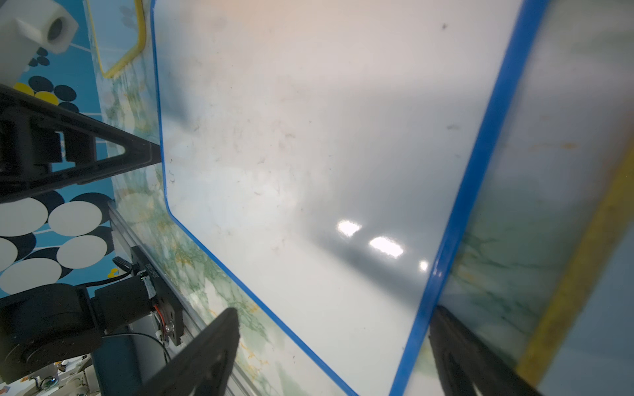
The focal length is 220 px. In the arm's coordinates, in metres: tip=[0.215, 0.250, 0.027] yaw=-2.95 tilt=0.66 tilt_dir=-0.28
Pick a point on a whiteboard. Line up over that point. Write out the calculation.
Whiteboard: at (333, 109)
Where the gripper would land: (354, 290)
Gap right in the picture ≈ -0.013 m
Gap up in the picture ≈ 0.086 m
Picture right, in the arm's axes = (cos(yaw), sin(yaw)) = (cos(-2.95), sin(-2.95)) = (-0.982, -0.190)
Picture up, in the arm's axes = (-sin(yaw), cos(yaw)) = (0.190, -0.982)
Move = gap right × picture right + gap up × picture up = -0.013 × (-0.982, -0.190) + 0.086 × (0.190, -0.982) = (0.029, -0.082) m
New position = tip + move = (0.215, 0.250) + (0.029, -0.082) = (0.244, 0.168) m
Length of the move = √(0.029² + (-0.082)²) = 0.087 m
Already lined up (within 0.02 m)? 0.087 ≥ 0.02, so no
